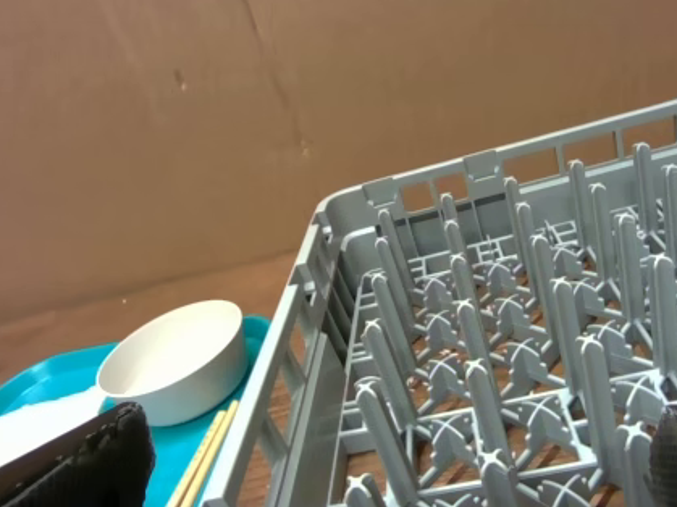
Operator: Check whether the distance from the camera to the spot at 534,459 exceeds 20 centimeters. Answer in JSON.
Robot: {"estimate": true}
Operator: Find out if the spot at 621,2 is farther than 20 centimeters from the camera
Answer in JSON.
Robot: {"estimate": true}
Operator: Depth-wise, which is further back, the spot at 545,26 or the spot at 70,307? Answer in JSON.
Robot: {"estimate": "spot at 70,307"}
